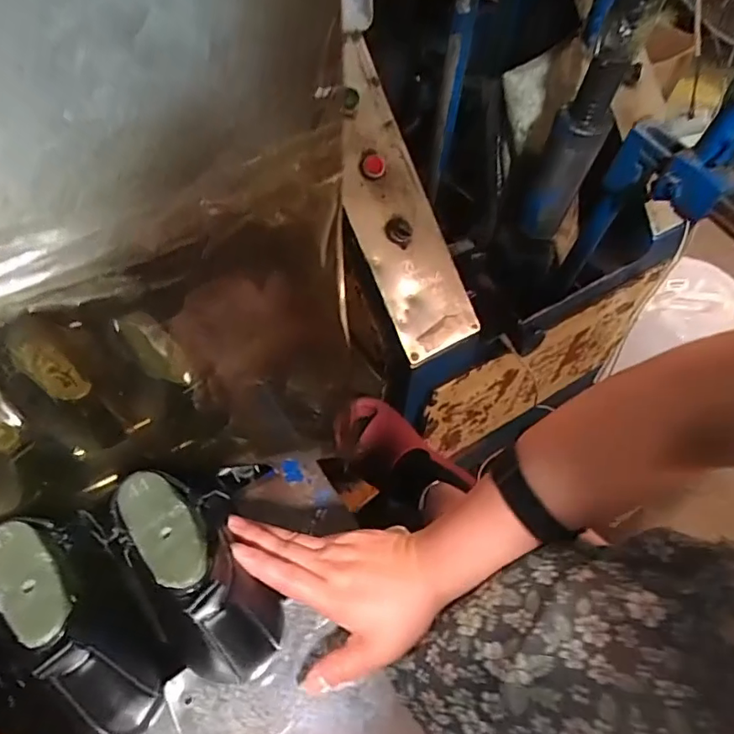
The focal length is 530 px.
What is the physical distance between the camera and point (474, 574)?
381 millimetres

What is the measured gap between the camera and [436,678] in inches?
14.25

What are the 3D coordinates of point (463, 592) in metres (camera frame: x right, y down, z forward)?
(0.071, 0.165, 0.388)

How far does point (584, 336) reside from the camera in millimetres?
1038

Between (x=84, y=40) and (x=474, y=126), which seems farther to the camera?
(x=474, y=126)

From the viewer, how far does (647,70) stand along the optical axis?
1.222 m

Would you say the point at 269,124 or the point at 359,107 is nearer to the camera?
the point at 269,124

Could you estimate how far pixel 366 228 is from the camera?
0.713 meters

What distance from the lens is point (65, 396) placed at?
625 millimetres

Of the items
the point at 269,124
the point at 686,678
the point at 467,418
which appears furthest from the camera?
the point at 467,418

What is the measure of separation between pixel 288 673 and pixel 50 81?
39.9cm

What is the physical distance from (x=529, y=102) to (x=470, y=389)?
0.459 meters

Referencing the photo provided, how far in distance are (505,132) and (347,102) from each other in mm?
318

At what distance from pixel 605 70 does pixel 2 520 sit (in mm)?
783

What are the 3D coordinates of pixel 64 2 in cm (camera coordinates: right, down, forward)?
(-10.2, -12.3, 18.0)

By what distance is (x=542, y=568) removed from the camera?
35.2cm

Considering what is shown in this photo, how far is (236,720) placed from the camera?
0.383m

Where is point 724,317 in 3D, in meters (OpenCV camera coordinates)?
(0.890, -0.125, 1.325)

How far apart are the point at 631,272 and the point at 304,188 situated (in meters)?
0.846

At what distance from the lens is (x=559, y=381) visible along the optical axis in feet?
3.815

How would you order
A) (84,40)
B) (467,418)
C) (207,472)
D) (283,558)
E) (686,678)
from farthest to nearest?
(467,418)
(207,472)
(283,558)
(686,678)
(84,40)

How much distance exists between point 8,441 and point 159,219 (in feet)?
1.174

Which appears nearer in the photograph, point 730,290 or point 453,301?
point 453,301
